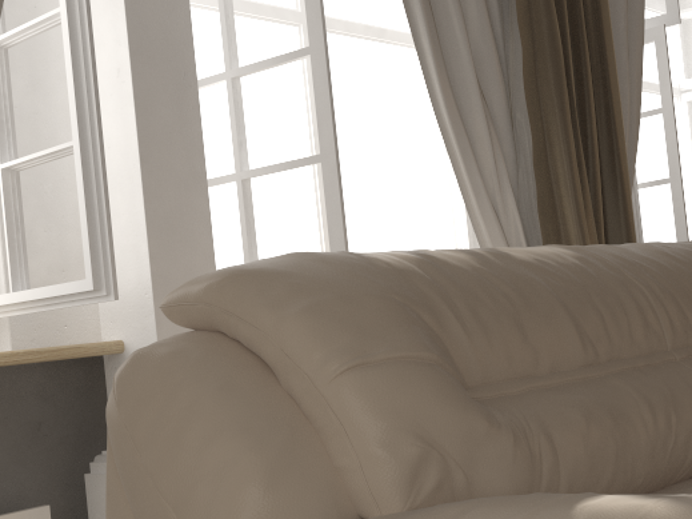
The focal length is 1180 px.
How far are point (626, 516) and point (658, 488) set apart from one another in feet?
2.65

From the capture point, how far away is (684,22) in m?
6.14

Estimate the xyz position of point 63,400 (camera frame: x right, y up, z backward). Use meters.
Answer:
(-0.69, -0.35, -2.95)

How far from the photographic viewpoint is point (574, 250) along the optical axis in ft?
7.45

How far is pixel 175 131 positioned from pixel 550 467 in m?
1.50

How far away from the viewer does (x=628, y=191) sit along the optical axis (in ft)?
11.5

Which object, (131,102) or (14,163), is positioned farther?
(131,102)

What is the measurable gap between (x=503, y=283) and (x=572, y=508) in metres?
0.69

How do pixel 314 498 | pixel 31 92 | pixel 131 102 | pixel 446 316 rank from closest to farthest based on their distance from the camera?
pixel 314 498
pixel 446 316
pixel 131 102
pixel 31 92

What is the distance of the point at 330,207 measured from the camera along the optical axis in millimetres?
2938

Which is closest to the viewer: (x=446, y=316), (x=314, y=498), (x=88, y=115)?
(x=314, y=498)

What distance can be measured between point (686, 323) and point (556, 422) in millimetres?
659

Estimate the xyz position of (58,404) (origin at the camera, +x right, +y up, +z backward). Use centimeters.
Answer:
(-70, -36, -294)

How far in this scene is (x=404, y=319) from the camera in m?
1.63

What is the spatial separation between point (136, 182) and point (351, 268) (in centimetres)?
115

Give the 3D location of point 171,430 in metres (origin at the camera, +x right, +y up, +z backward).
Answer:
(-0.23, -0.22, -1.56)

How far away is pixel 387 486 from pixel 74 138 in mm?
1222

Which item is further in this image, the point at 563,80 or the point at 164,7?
the point at 563,80

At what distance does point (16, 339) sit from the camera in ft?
9.42

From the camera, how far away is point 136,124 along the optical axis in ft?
9.02

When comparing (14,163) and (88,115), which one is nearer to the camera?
(88,115)

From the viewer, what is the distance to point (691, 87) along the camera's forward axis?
6045 mm

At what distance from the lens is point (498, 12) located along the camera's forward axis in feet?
10.7
